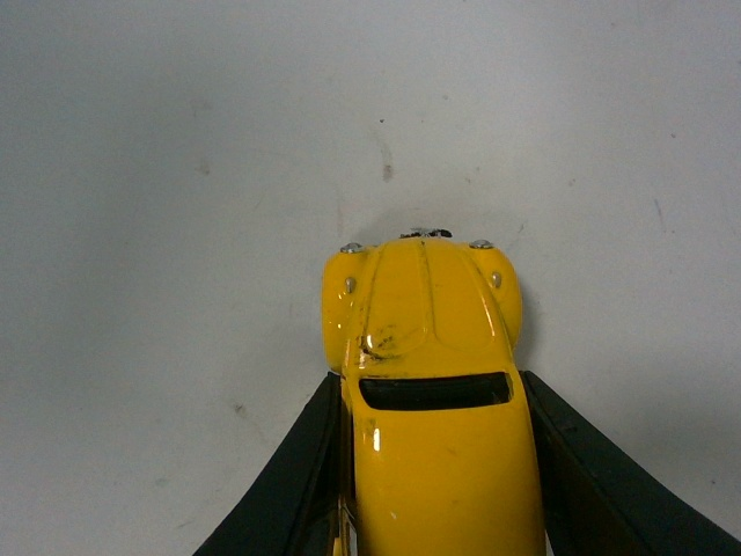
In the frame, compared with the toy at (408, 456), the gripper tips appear higher.
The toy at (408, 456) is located 22 millimetres from the end effector's fingertips.
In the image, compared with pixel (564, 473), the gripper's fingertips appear higher.
